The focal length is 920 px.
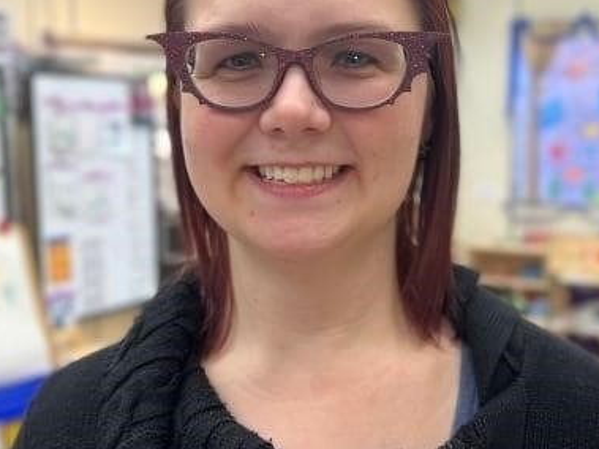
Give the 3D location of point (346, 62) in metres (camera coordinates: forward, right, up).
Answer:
(0.79, 0.04, 0.14)

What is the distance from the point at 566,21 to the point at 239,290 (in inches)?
243

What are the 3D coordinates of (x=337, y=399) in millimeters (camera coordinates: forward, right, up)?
(892, 37, -171)

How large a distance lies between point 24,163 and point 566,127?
12.5 feet

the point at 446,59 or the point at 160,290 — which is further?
the point at 160,290

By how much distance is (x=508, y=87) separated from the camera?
690 cm

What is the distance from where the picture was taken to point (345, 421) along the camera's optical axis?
88 centimetres

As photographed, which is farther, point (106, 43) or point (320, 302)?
point (106, 43)

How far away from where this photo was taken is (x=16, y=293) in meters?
3.25

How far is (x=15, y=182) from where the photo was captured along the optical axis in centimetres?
508

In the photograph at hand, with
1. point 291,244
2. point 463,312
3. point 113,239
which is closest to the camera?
point 291,244

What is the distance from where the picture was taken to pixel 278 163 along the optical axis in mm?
790

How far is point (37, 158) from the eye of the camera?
4.96 metres

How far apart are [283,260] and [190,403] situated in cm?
18

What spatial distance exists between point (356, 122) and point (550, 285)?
471cm

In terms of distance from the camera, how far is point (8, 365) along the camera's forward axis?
319 centimetres

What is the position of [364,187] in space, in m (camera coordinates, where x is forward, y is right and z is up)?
(0.80, 0.06, 0.03)

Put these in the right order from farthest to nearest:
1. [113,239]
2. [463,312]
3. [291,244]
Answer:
[113,239], [463,312], [291,244]

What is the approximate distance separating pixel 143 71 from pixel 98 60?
27cm

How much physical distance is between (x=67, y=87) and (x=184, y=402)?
4436 mm

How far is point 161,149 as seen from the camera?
5663 mm

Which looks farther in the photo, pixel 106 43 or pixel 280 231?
pixel 106 43

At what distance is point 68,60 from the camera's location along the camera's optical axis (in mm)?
5421
